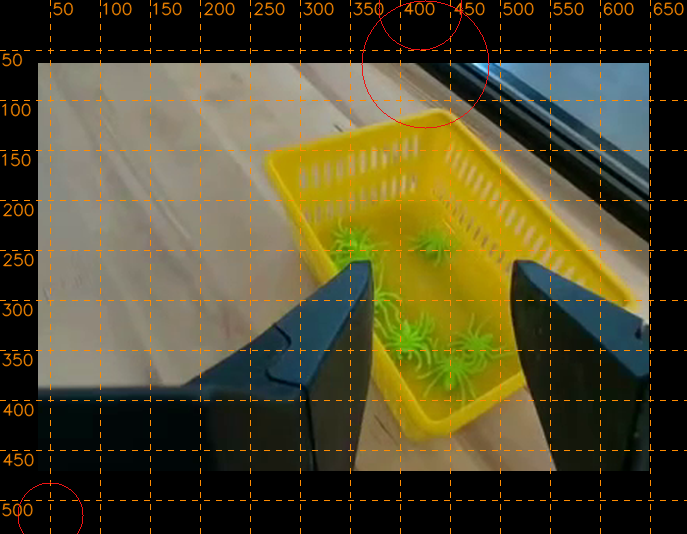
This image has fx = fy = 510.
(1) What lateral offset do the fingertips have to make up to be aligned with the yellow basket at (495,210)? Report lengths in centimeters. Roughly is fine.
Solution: Close to 4 cm right.
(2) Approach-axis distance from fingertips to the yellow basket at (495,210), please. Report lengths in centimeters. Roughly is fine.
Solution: Something like 16 cm.
